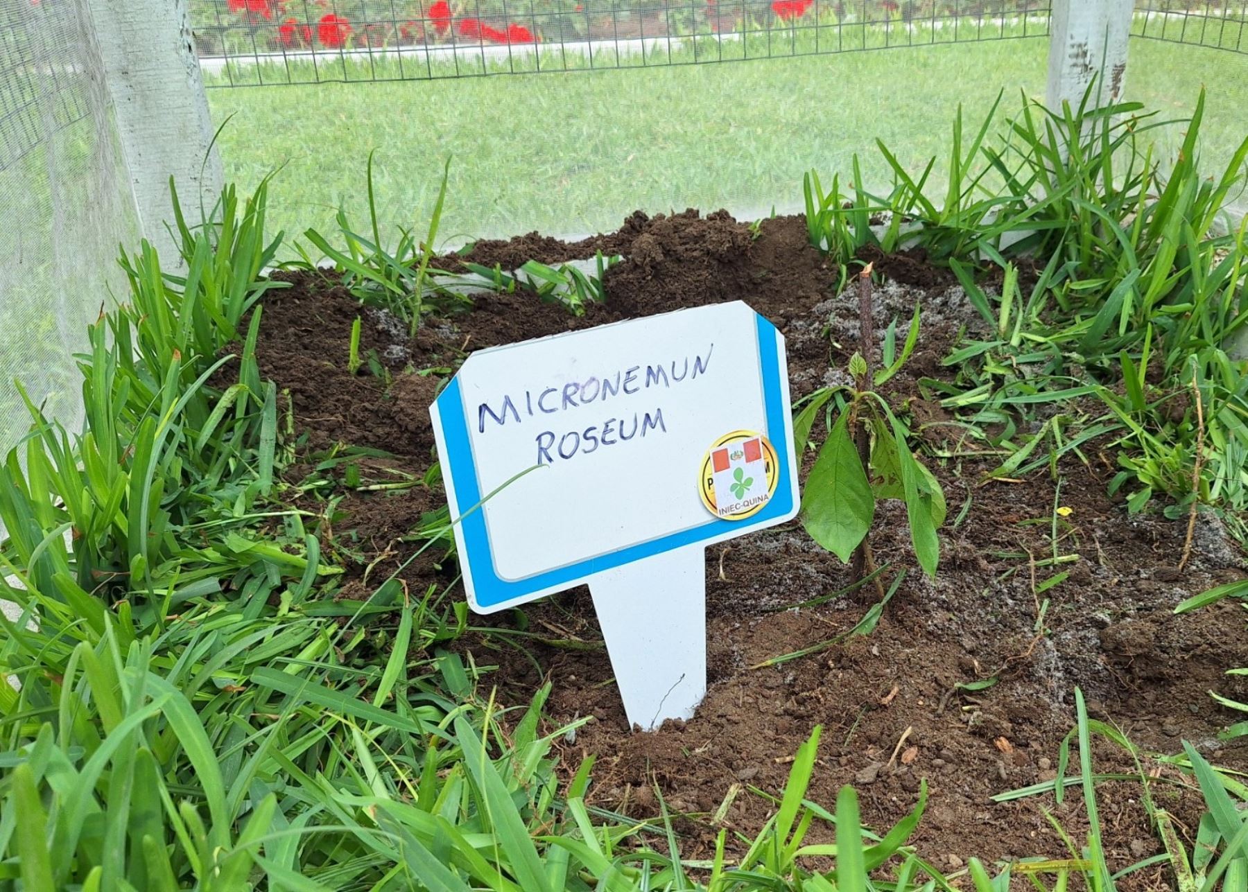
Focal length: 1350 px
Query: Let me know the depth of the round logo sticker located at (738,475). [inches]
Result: 29.8in.
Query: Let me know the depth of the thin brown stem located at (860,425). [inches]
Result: 33.1in.
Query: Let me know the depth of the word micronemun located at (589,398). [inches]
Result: 28.5in.
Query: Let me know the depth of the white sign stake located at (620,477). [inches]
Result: 28.8in.
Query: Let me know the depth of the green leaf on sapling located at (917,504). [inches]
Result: 27.4in.
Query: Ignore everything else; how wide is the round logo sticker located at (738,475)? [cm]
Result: Looks like 4.4cm.
